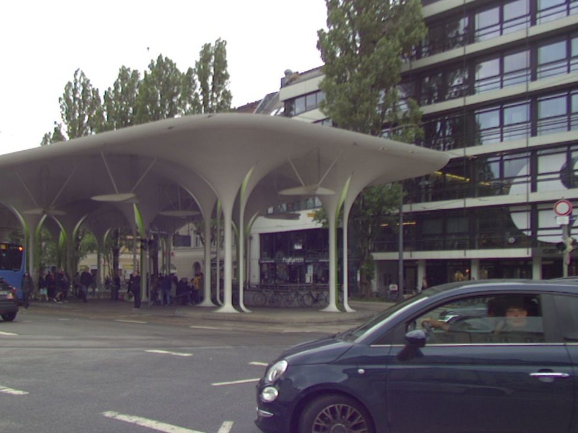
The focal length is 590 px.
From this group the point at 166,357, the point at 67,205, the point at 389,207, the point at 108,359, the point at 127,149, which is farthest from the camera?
the point at 389,207

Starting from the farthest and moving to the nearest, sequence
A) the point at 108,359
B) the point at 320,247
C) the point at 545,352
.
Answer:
the point at 320,247, the point at 108,359, the point at 545,352

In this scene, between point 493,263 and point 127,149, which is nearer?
point 127,149

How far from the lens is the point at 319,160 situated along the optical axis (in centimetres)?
2423

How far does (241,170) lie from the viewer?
22781mm

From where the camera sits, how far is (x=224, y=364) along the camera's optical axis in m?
11.0

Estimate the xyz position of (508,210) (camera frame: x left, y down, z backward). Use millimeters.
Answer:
(-14743, -273, -43969)

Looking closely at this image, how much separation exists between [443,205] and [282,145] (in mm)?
32929

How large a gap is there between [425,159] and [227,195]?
830cm

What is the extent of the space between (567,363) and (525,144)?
40912 millimetres

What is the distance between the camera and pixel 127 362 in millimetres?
10665

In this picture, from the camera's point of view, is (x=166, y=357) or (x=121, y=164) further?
(x=121, y=164)

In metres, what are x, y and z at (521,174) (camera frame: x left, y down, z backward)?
(-15.43, -2.68, -43.67)

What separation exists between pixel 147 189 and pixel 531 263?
27.2 meters

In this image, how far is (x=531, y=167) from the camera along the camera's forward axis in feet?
142

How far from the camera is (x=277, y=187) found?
111 feet

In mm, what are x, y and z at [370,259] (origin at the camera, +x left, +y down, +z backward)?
(-5892, 3153, -45409)

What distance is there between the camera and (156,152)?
2178 centimetres

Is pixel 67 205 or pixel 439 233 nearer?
pixel 67 205

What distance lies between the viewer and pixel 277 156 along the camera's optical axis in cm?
2272

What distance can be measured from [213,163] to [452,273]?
33400 millimetres

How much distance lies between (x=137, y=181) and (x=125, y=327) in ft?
43.3

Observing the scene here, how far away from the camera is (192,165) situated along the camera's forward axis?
902 inches
